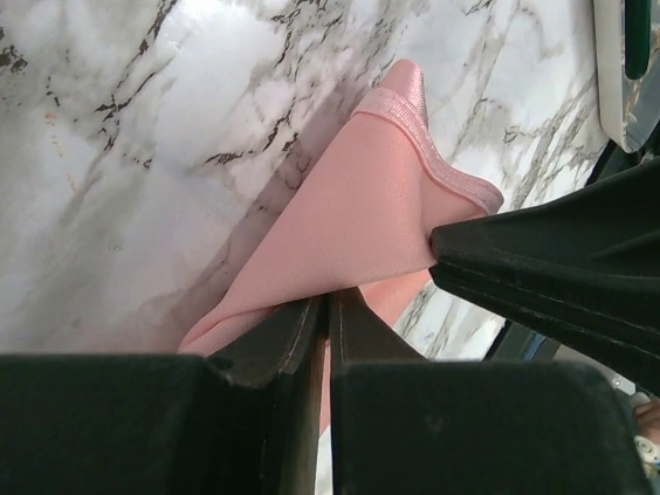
how far sideways is the pink cloth at pixel (359, 220) from the tool tip
Give it in centimetres. Answer in a sentence.
Answer: The horizontal offset in the image from the tool tip to the pink cloth at pixel (359, 220) is 0.9cm right.
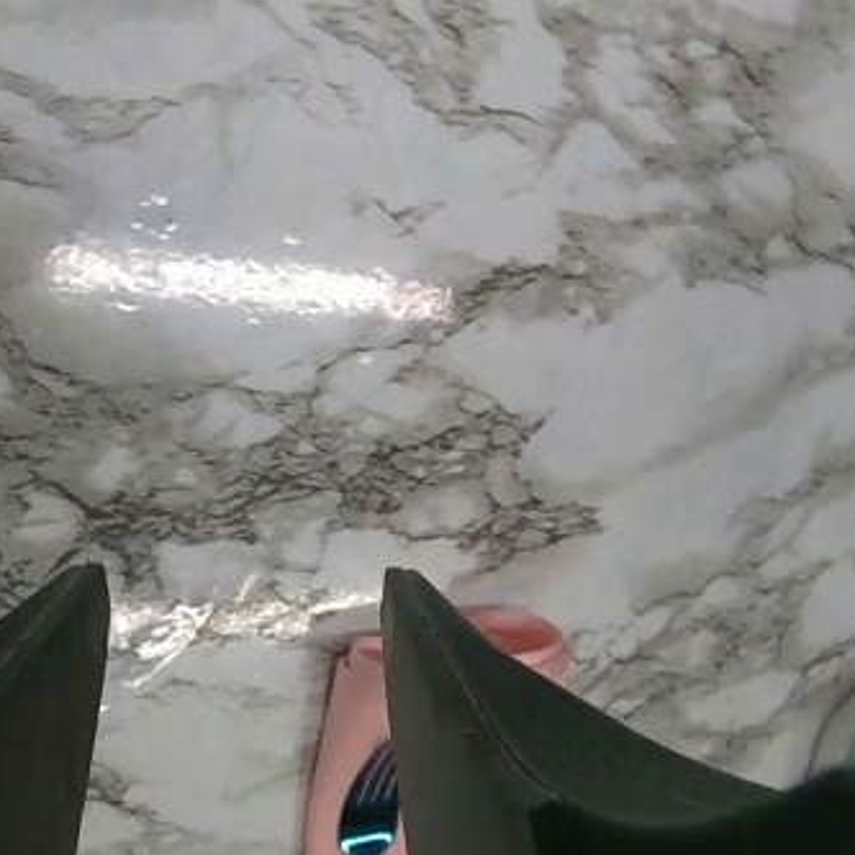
how far sideways is the dark blue fork at pixel (368, 822) from the tool tip
Give it in centimetres. Answer in a sentence.
Answer: The horizontal offset in the image from the tool tip to the dark blue fork at pixel (368, 822) is 3.7cm right.
